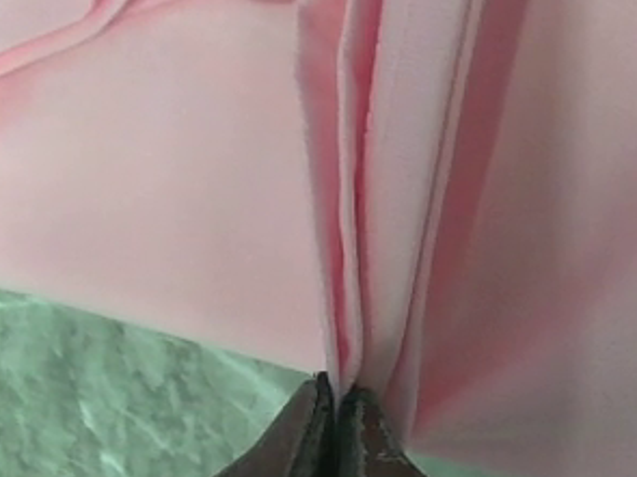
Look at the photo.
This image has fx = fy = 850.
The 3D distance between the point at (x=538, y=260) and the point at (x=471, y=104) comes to 1.4 inches.
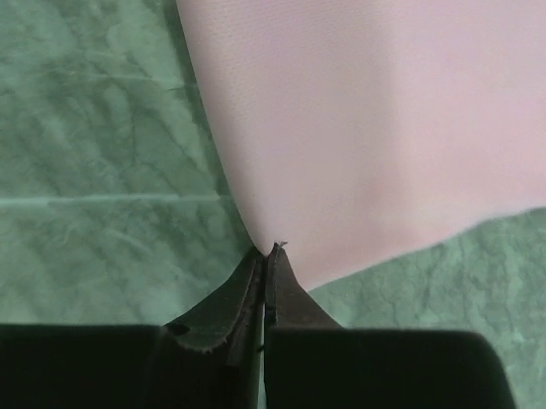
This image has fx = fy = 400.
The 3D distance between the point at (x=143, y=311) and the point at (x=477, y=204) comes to 6.2 inches.
